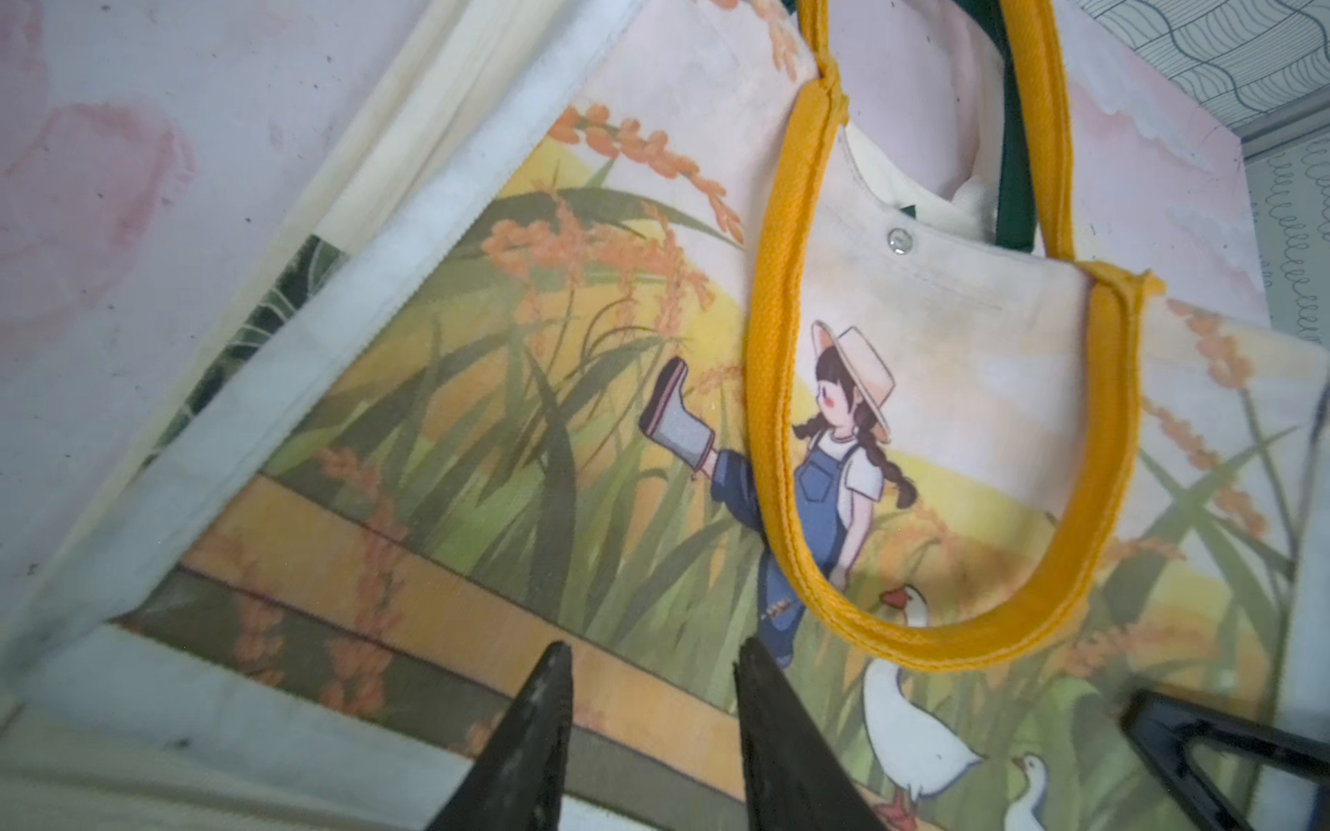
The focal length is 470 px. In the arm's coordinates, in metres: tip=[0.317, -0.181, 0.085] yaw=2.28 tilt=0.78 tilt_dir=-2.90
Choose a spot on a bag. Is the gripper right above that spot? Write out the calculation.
Bag: at (537, 471)
Spot straight below the gripper: (600, 625)
Error right in the picture ≈ -0.020 m
Error up in the picture ≈ 0.040 m
Picture right, in the arm's axes = (cos(yaw), sin(yaw)) = (cos(2.28), sin(2.28)) = (-0.651, 0.759)
Picture up, in the arm's axes = (-sin(yaw), cos(yaw)) = (-0.759, -0.651)
Move = error right × picture right + error up × picture up = -0.020 × (-0.651, 0.759) + 0.040 × (-0.759, -0.651) = (-0.017, -0.041) m
Goal = tip + move = (0.317, -0.181) + (-0.017, -0.041) = (0.300, -0.222) m
Length of the move = √((-0.017)² + (-0.041)²) = 0.044 m
Lined up (within 0.02 m)? 0.044 ≥ 0.02, so no
